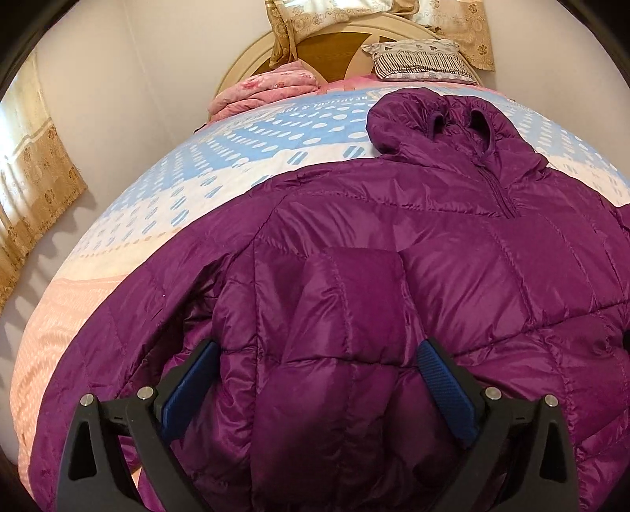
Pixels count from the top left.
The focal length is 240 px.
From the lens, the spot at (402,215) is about 11.7 cm away.
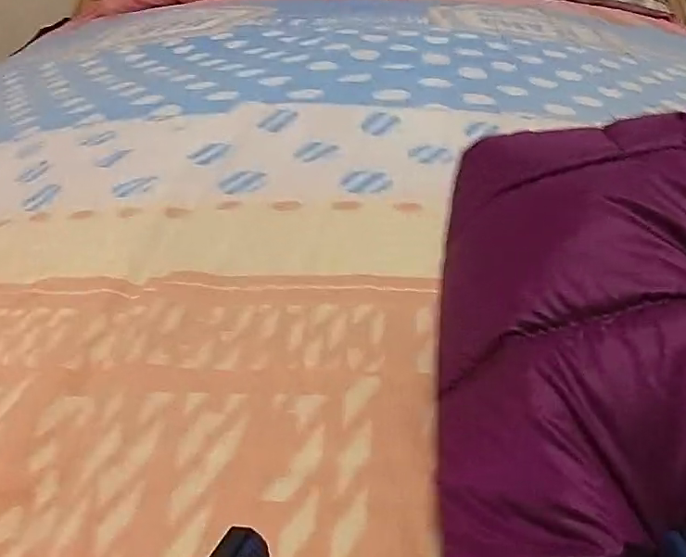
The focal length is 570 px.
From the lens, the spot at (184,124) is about 38.8 cm away.
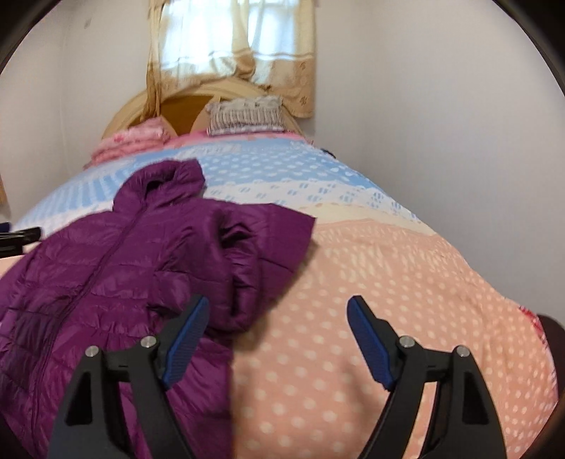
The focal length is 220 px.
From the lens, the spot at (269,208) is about 24.7 cm away.
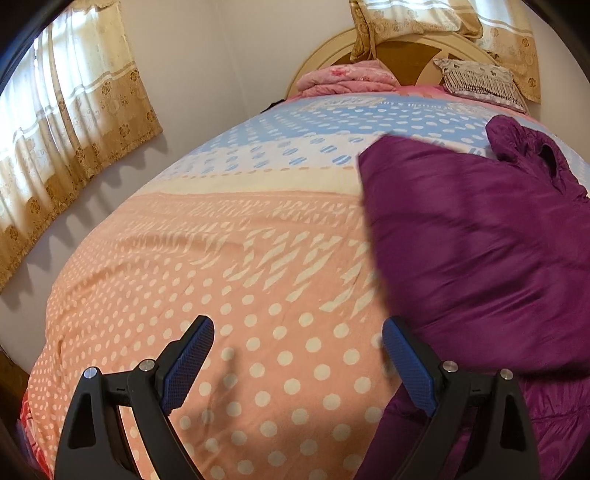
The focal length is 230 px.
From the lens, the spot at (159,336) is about 13.7 cm away.
